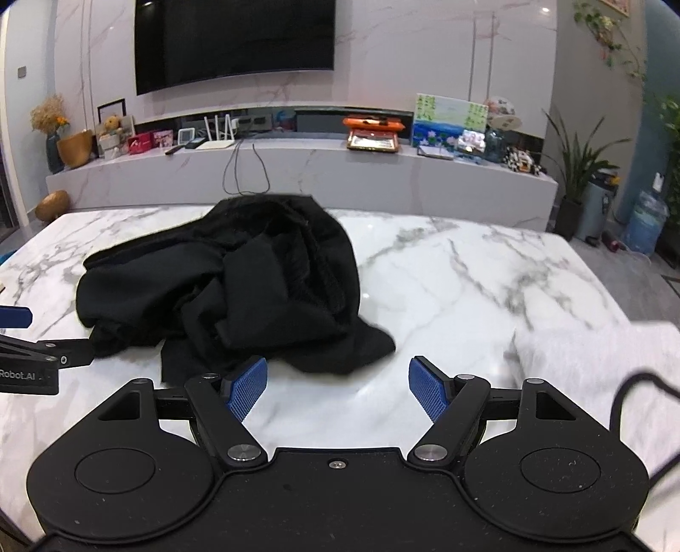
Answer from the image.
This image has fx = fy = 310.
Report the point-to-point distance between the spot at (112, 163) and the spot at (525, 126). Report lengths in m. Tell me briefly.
roughly 2.355 m

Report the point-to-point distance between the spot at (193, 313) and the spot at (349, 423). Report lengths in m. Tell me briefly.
roughly 0.144 m

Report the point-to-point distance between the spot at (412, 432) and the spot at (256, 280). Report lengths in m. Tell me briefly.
roughly 0.154 m

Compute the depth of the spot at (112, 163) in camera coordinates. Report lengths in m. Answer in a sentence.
It's 1.430 m away.

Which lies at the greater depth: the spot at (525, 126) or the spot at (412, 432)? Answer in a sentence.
The spot at (525, 126) is the more distant one.

